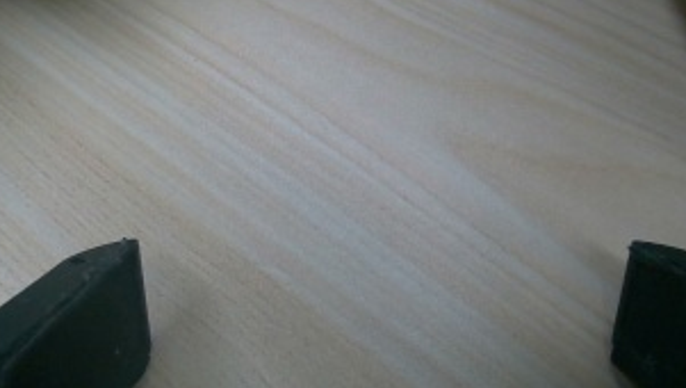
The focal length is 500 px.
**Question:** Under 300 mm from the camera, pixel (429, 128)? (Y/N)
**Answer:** Y

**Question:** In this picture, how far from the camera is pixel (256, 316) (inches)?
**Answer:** That's 3.9 in.

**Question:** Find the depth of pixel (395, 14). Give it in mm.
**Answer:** Approximately 143 mm.

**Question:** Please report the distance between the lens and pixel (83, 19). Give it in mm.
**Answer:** It's roughly 141 mm from the lens.

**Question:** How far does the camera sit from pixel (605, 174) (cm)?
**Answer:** 11.6 cm from the camera.

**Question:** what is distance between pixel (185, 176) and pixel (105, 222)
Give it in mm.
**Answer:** I get 20 mm.

